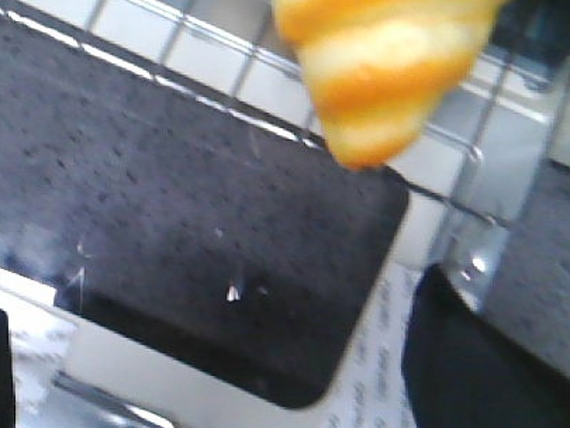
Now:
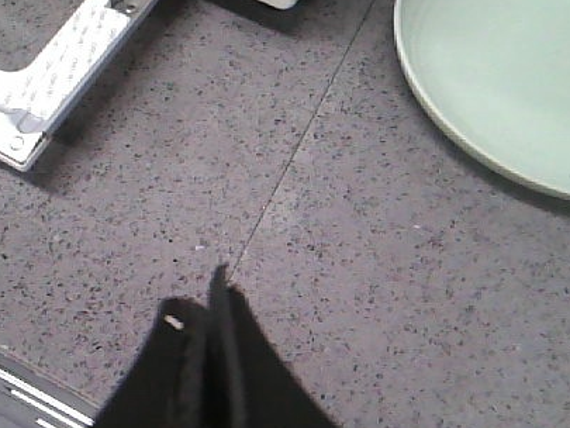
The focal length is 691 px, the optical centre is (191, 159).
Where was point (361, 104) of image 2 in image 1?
out of view
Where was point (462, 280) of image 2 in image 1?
out of view
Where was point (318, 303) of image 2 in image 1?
out of view
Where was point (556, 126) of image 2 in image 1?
out of view
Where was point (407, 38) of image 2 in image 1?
out of view
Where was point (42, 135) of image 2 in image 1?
out of view
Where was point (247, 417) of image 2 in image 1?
on the gripper
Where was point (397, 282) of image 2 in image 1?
out of view
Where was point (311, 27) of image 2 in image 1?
out of view
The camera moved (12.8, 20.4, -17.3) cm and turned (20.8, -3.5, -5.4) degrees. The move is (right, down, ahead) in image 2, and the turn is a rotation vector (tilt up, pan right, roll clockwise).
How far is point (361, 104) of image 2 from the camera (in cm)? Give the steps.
In image 1: out of view, so can't triangulate
Estimated depth ≈ 39.4 cm
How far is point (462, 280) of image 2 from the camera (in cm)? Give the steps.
In image 1: out of view, so can't triangulate
Estimated depth ≈ 34.5 cm
